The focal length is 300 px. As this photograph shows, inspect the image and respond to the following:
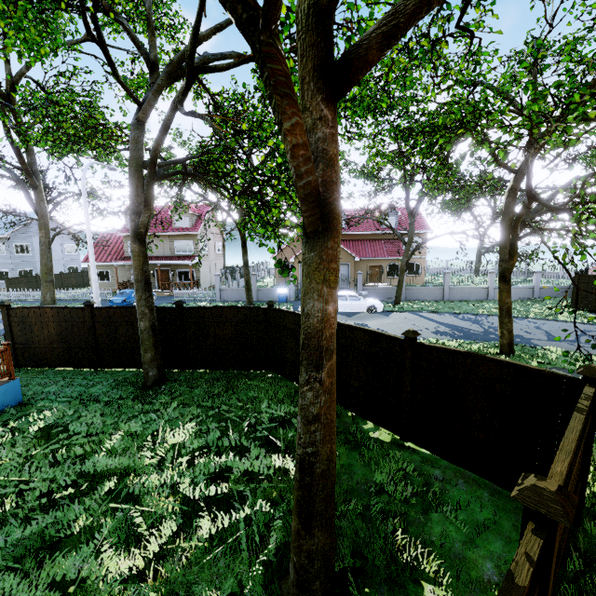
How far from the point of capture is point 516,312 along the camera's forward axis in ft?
67.5

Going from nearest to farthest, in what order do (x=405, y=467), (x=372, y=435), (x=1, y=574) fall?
(x=1, y=574)
(x=405, y=467)
(x=372, y=435)

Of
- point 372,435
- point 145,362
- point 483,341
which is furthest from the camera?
point 483,341

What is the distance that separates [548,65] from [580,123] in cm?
141

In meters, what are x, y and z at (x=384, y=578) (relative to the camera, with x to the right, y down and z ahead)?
(1.17, 3.83, 4.06)

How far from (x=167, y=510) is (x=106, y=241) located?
3414 centimetres

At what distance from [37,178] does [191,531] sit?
29.7 meters

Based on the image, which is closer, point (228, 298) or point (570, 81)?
point (570, 81)

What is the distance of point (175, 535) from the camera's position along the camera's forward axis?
4613 millimetres

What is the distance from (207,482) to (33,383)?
8.28 meters

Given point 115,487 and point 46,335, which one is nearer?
point 115,487

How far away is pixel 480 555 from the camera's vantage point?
14.0 feet

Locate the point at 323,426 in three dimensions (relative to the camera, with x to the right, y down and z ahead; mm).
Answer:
(288, 1438, 3348)

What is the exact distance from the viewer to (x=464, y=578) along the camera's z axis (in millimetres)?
3809

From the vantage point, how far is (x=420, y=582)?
397cm

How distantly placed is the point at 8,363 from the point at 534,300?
3204cm

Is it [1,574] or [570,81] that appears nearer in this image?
[1,574]

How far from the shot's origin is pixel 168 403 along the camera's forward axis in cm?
855

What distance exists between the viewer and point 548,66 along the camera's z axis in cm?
532

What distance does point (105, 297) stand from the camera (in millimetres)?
27859

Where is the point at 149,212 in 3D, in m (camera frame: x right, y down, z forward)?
(-4.49, -2.58, 9.01)

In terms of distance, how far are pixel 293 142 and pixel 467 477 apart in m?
6.52

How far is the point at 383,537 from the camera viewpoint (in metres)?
4.66
